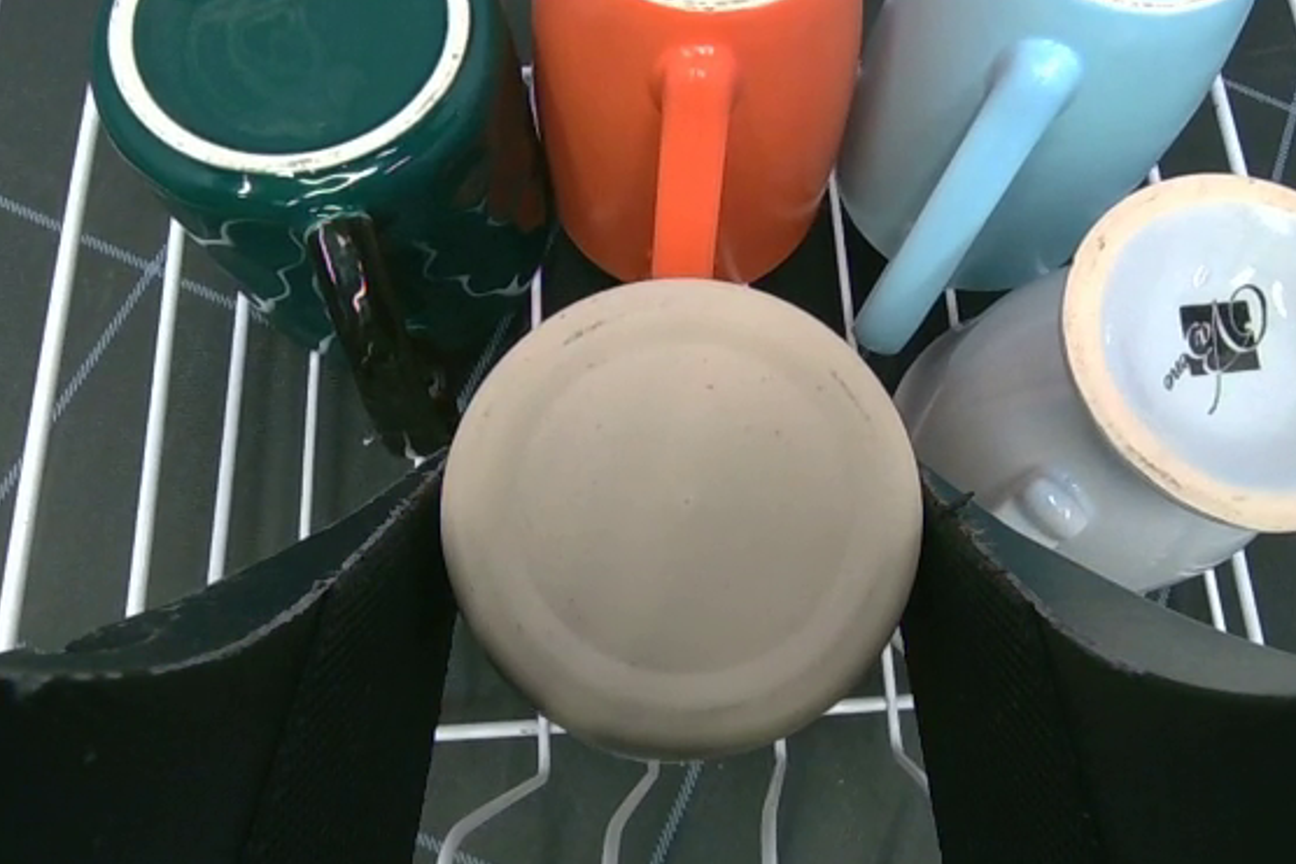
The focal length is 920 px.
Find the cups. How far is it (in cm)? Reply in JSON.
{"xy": [695, 73], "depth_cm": 17.1}
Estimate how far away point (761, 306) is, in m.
0.118
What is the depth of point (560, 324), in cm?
11.7
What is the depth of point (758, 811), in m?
0.243
